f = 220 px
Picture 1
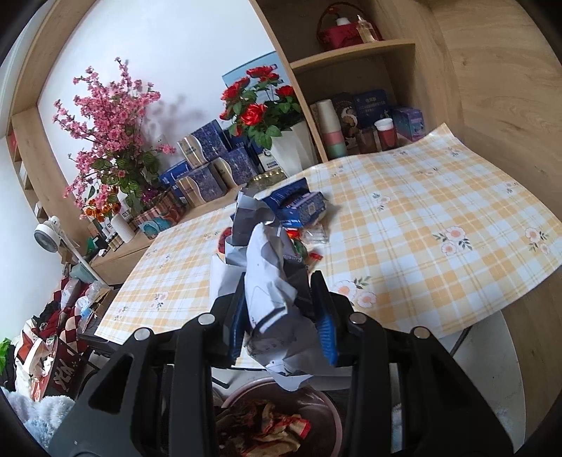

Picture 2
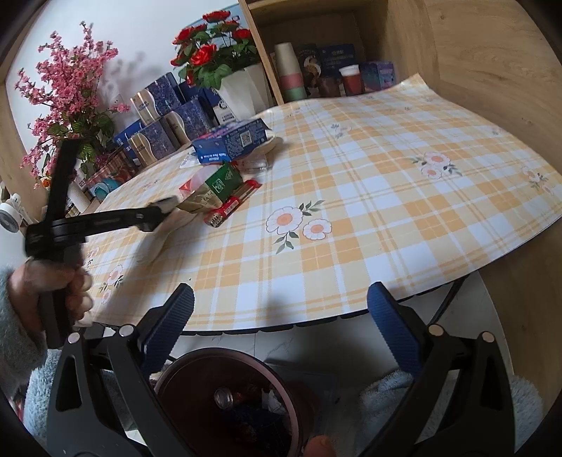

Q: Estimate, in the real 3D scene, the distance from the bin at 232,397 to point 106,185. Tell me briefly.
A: Somewhere around 36.4 in.
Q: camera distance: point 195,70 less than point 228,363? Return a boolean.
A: False
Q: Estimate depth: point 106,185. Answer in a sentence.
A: It's roughly 27.7 in from the lens.
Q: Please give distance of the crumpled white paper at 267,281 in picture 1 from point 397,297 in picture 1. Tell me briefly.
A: 9.4 in or so.
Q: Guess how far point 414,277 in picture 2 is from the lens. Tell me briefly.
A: 5.2 in or so.
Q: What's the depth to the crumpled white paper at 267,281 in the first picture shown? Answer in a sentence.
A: The camera is 3.4 in from the crumpled white paper at 267,281 in the first picture shown.
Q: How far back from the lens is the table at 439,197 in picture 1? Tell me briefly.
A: 13.9 in from the camera.
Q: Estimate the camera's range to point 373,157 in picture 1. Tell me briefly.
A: 23.9 in, roughly.
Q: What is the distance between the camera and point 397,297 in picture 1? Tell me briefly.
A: 9.8 in from the camera.
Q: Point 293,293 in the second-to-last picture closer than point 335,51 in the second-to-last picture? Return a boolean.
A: True
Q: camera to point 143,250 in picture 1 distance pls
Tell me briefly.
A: Somewhere near 39.5 in.
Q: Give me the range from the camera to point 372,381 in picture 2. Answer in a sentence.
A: The camera is 16.7 in from point 372,381 in picture 2.
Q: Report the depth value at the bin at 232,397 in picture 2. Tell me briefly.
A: 12.3 in or so.
